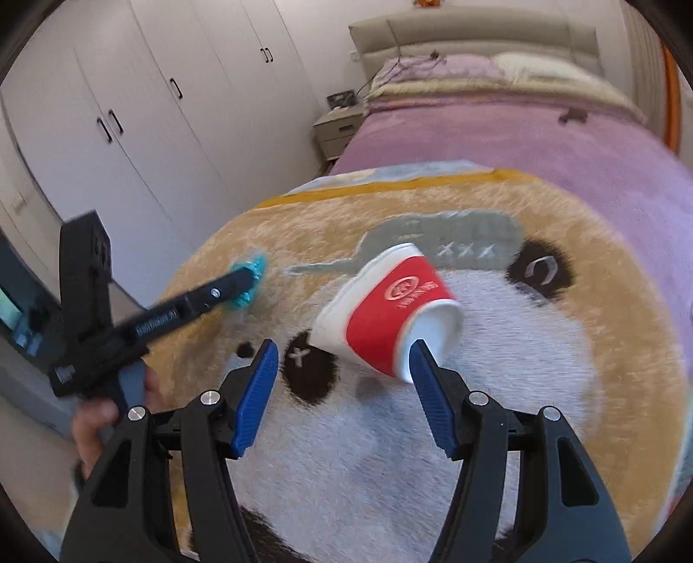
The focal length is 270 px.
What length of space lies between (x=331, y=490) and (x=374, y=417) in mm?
53

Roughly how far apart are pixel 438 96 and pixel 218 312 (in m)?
1.360

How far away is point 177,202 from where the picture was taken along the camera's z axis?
0.948 metres

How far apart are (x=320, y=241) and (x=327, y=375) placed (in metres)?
0.130

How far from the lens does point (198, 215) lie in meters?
1.064

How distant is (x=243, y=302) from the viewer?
0.197 metres

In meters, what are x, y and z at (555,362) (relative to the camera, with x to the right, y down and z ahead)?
(0.123, 0.047, 0.117)

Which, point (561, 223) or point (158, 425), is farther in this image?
point (561, 223)

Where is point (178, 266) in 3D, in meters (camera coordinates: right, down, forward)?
(-0.723, -0.068, 0.981)

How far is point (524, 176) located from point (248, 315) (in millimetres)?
306

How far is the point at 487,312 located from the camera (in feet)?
0.508

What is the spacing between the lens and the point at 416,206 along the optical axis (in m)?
0.237

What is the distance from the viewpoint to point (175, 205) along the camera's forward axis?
941mm

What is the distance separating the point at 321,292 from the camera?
21.5 cm

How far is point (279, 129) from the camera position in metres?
1.527

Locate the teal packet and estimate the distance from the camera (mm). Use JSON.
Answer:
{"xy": [256, 269], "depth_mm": 207}

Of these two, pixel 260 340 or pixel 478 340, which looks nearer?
pixel 478 340

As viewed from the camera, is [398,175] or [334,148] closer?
[398,175]
